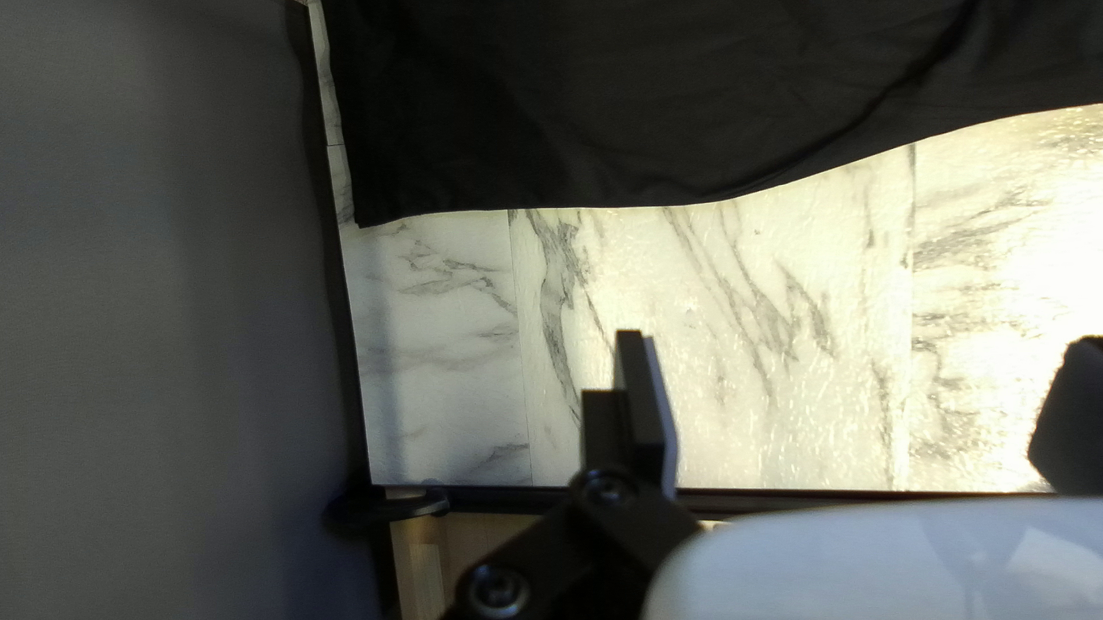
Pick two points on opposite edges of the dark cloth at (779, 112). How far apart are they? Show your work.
True span ≈ 51.2 cm
Edge pixels: (342, 112), (1024, 112)
Span in pixels = 1024 - 342 = 682 px
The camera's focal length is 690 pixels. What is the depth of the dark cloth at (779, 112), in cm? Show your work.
Depth = focal length × true span / span in pixels = 690 × 51.2 / 682 = 51.8 cm
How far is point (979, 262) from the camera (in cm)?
49.8
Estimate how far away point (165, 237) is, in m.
0.461
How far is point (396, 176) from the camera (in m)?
0.581
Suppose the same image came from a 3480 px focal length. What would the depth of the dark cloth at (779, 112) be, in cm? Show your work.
Depth = focal length × true span / span in pixels = 3480 × 51.2 / 682 = 261.3 cm
